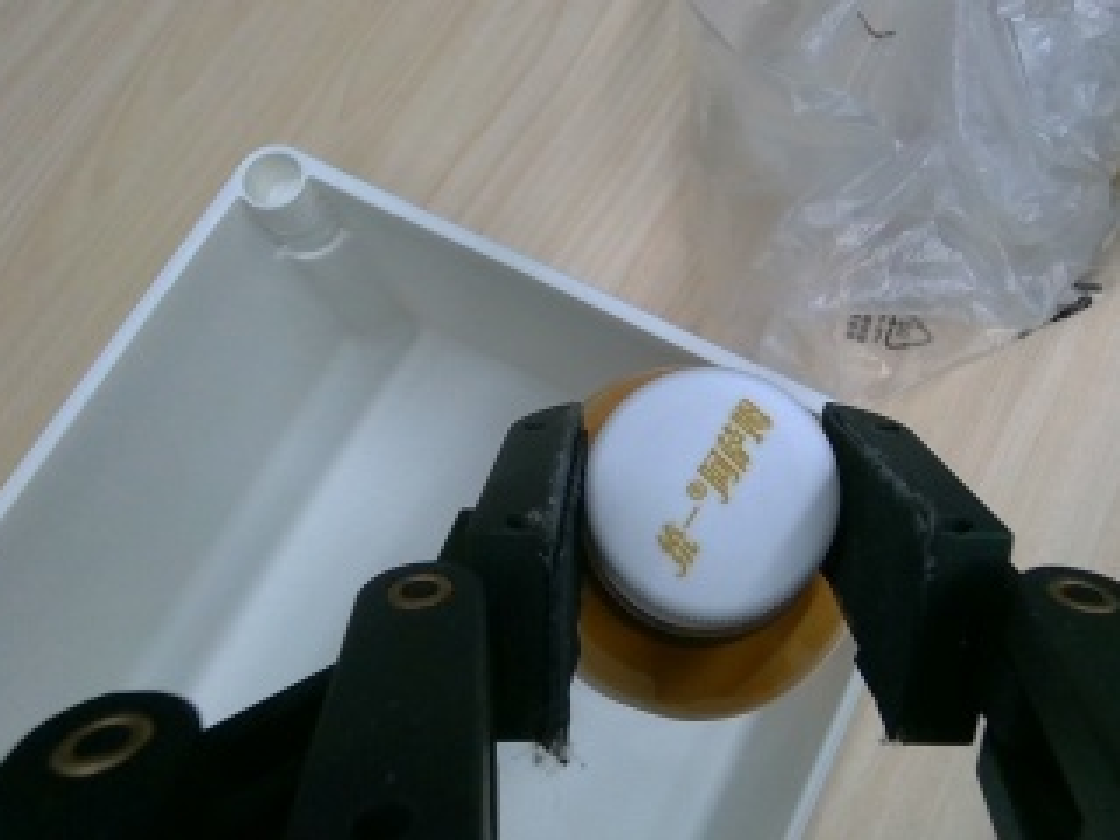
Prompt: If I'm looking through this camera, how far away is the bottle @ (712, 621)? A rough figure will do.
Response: 9 cm

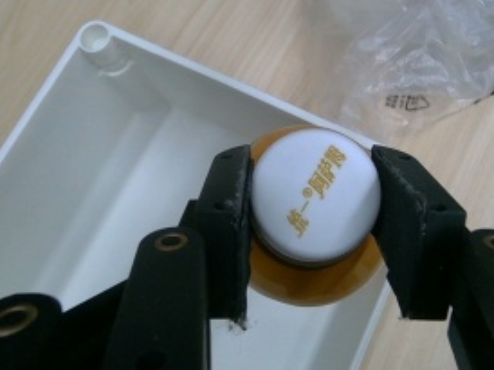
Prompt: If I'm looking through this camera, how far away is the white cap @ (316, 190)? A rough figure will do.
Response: 9 cm

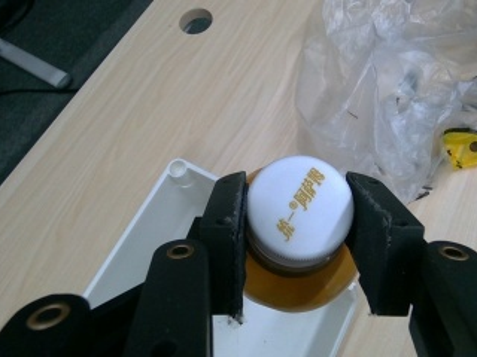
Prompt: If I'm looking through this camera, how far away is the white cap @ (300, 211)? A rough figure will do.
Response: 9 cm

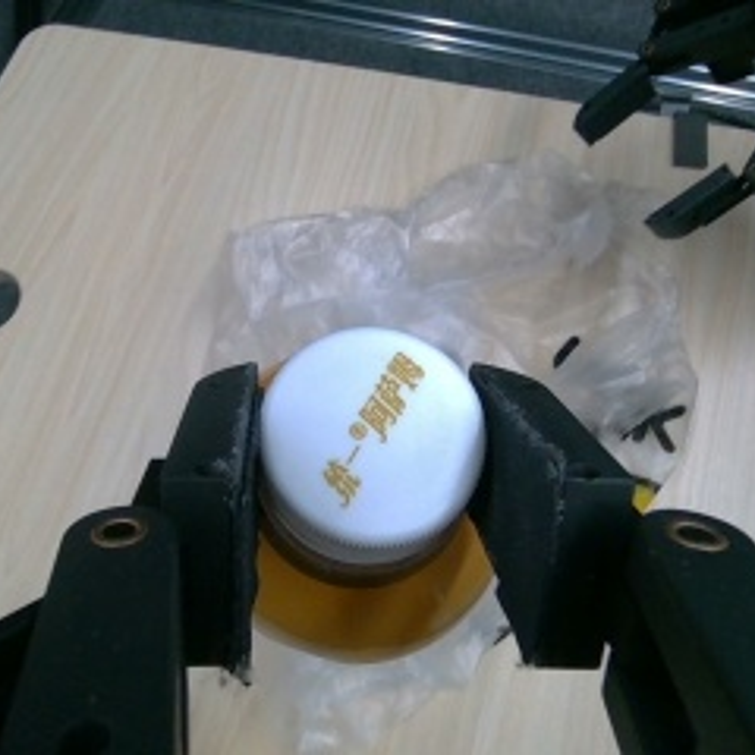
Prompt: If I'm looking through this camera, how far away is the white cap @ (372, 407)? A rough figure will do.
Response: 9 cm

